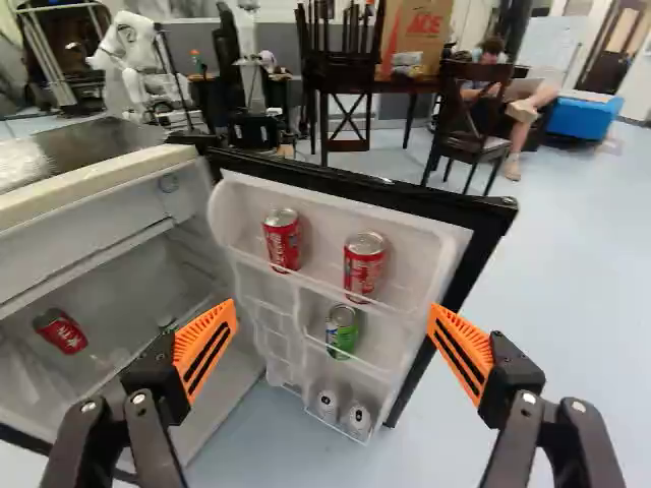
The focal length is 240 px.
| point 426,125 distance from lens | 3775 mm |
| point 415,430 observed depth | 765 mm |
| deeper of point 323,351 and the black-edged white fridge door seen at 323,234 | point 323,351 |
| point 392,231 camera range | 329 mm |
